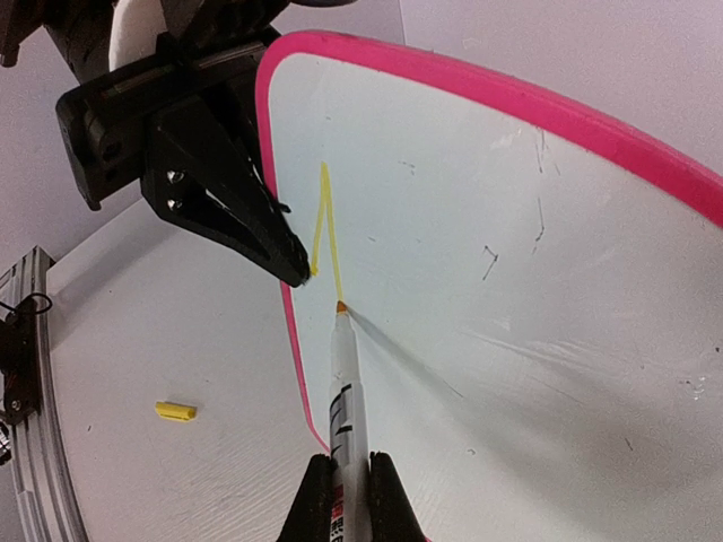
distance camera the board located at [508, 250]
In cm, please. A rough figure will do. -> 8
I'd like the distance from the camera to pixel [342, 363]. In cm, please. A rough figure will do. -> 11
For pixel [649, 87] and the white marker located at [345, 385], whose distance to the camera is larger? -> pixel [649, 87]
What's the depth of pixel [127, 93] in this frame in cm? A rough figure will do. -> 11
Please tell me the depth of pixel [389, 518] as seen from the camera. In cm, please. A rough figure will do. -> 7
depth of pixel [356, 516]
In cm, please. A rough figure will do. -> 8
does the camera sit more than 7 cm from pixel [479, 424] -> yep
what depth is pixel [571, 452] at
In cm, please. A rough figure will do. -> 9
